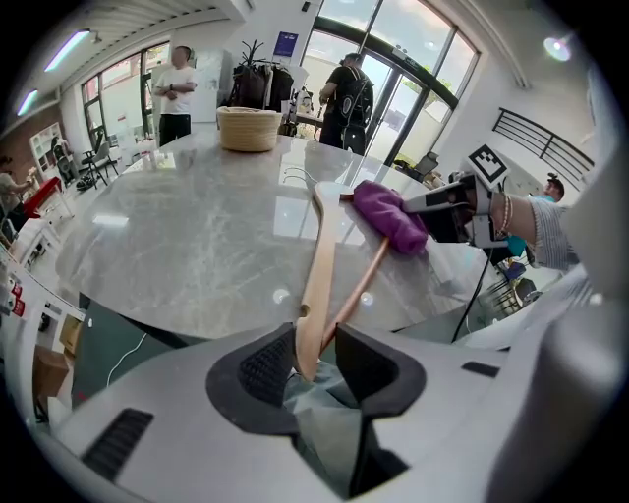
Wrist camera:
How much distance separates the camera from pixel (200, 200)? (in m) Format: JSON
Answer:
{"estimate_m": 0.165}
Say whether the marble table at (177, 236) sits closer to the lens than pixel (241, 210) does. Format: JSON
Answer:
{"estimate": true}
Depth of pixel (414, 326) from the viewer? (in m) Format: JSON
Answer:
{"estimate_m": 0.136}
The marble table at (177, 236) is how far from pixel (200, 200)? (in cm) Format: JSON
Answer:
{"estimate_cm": 6.6}
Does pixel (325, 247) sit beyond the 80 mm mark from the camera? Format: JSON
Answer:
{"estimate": true}
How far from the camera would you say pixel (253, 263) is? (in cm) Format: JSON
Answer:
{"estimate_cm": 13.2}
